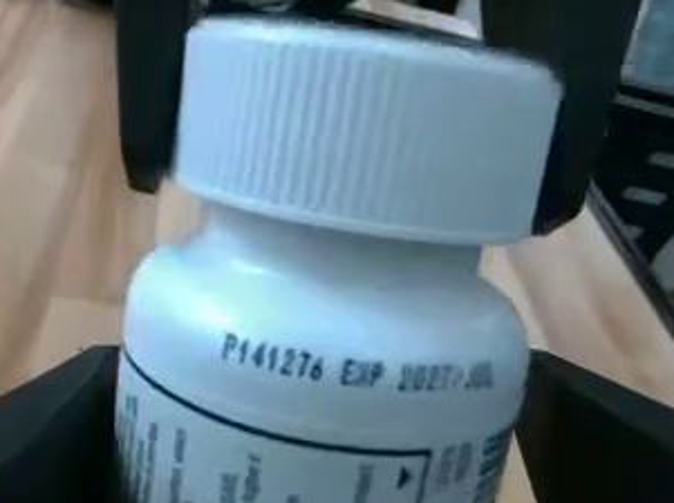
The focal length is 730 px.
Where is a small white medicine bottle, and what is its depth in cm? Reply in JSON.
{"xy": [323, 372], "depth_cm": 7.5}
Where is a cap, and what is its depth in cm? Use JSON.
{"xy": [359, 130], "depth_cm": 7.5}
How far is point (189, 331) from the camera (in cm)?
8.0
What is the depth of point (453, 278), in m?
0.083
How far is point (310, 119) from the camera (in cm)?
7.6
